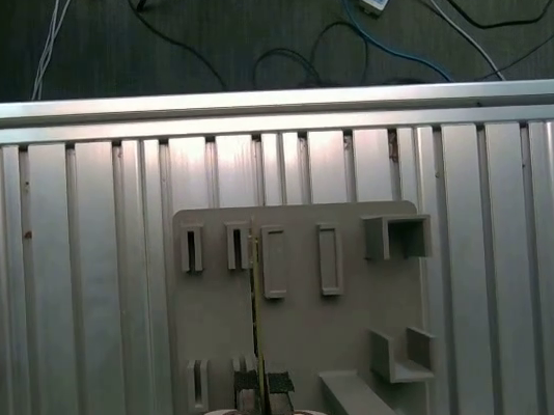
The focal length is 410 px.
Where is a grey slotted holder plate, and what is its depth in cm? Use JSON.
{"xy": [299, 331], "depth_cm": 34.3}
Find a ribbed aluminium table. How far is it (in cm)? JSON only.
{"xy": [60, 291], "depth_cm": 34.5}
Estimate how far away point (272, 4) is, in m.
1.21
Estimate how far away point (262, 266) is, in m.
0.33
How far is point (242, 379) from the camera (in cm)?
15.5
